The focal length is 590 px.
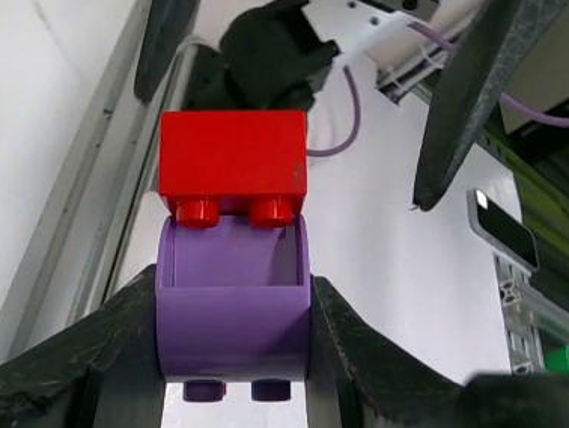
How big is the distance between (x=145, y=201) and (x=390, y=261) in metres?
0.305

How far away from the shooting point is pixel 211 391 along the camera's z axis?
12.9 cm

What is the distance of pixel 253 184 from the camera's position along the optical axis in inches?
4.92

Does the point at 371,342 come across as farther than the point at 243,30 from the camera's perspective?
No

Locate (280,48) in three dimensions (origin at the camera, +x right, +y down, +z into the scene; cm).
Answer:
(-0.3, -12.5, 44.9)

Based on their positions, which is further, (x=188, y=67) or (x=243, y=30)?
(x=188, y=67)

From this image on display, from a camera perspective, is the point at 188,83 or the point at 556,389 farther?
the point at 188,83

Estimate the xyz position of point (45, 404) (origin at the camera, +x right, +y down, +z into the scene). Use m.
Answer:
(-0.027, 0.021, 0.065)

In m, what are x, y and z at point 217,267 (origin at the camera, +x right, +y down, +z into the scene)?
(-0.015, 0.012, 0.131)

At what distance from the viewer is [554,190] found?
3.915m

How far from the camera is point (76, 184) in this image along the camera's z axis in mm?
448

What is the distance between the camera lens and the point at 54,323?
392mm

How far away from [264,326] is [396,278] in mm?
555

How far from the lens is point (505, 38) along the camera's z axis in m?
0.164

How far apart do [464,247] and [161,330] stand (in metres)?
0.711

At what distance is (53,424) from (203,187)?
0.221ft

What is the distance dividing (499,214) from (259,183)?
81.0 cm

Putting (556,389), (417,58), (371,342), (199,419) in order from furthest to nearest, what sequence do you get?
(417,58)
(199,419)
(371,342)
(556,389)

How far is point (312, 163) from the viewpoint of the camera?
64.7cm

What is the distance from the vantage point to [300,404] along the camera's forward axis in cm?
49.2

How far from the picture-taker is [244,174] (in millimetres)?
125

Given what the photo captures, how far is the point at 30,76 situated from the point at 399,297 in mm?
425

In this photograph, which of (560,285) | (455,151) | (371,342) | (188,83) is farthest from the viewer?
(560,285)
